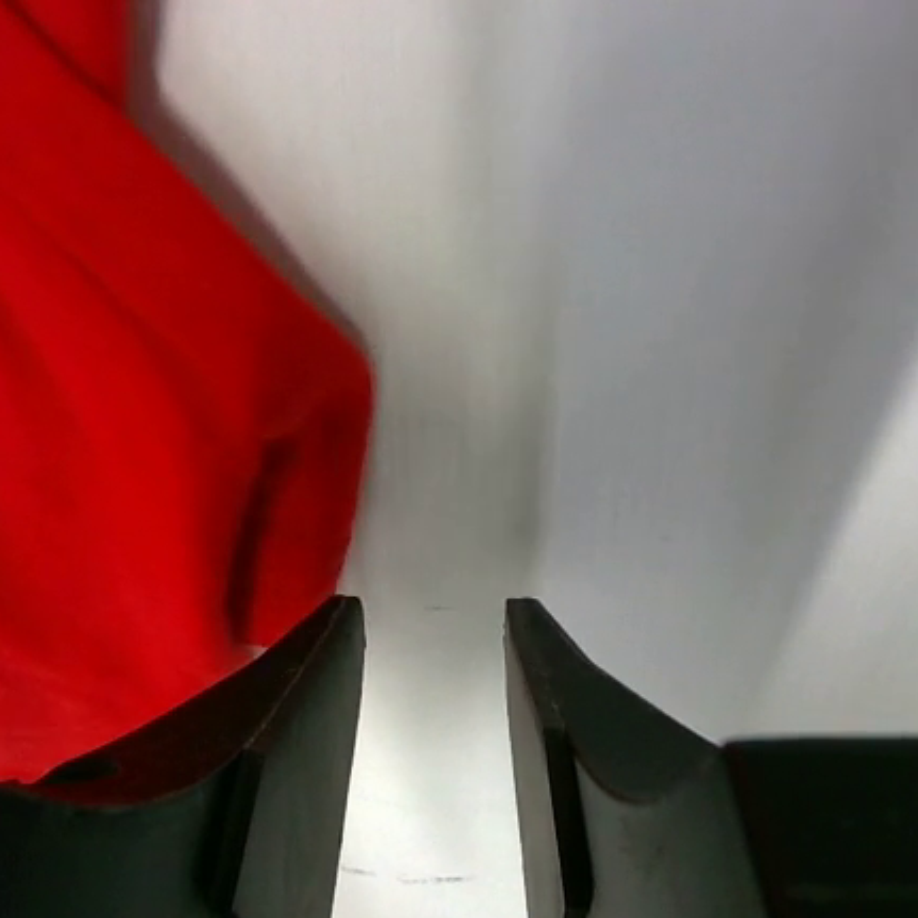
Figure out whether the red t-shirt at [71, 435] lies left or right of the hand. Left.
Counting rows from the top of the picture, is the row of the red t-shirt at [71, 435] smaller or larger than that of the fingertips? The row number is smaller for the red t-shirt at [71, 435].
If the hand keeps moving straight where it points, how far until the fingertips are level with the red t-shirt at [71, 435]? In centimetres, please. 1 centimetre.
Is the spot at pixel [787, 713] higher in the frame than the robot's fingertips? No.
